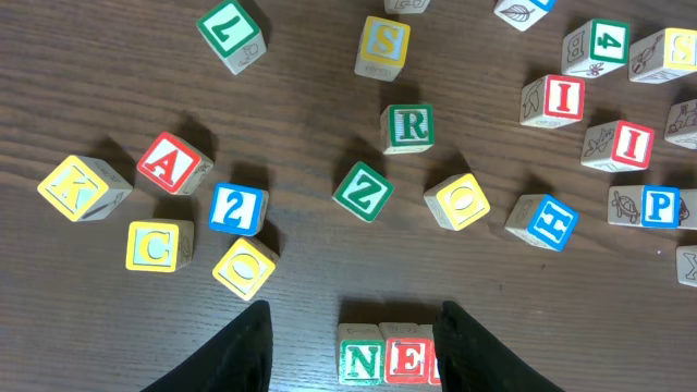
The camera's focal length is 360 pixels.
The cube seen at (172, 163) closer than 20 cm to the fingertips? True or false?
Answer:
true
